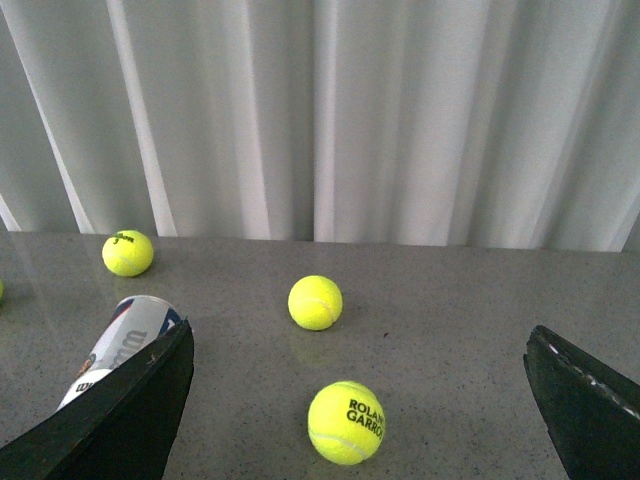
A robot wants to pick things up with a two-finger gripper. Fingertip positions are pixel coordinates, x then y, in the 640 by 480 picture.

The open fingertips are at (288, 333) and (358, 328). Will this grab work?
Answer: No

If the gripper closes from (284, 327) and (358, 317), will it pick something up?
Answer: No

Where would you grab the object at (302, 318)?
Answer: [[280, 310], [350, 300]]

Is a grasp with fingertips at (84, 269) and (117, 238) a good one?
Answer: No

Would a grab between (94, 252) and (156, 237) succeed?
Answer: No

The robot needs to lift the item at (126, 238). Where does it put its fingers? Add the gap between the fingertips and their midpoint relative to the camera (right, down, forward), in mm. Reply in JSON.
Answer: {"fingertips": [[95, 261], [160, 247]], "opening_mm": 90, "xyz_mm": [-284, 14, 589]}

